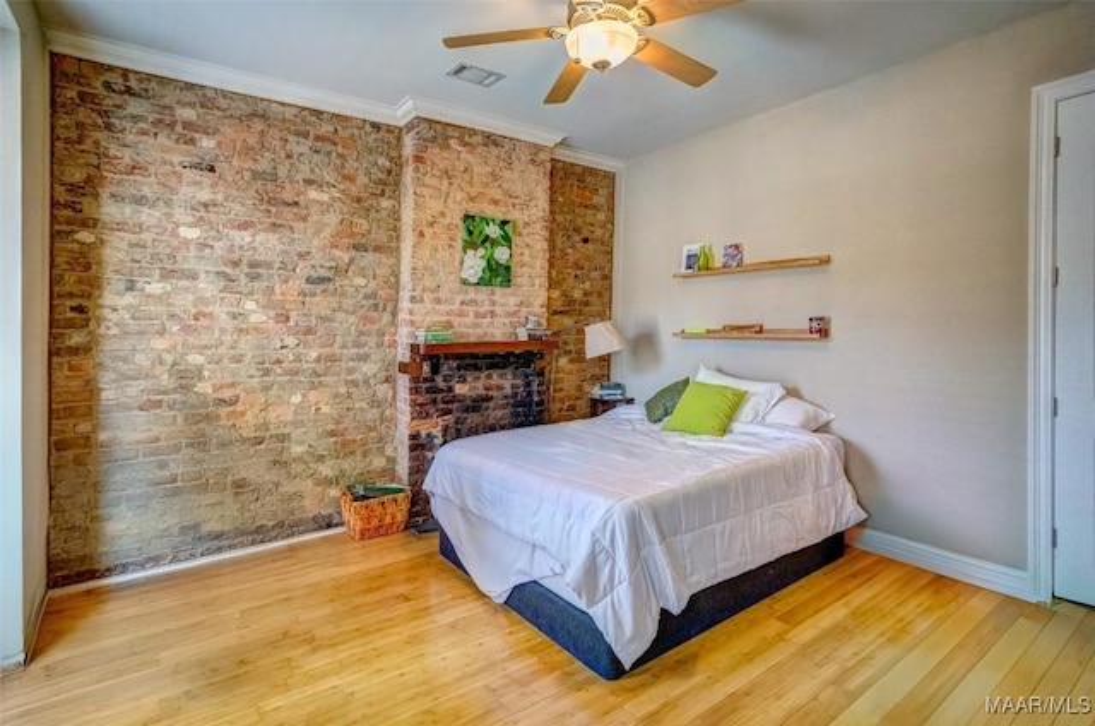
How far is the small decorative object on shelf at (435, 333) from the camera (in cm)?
372.1
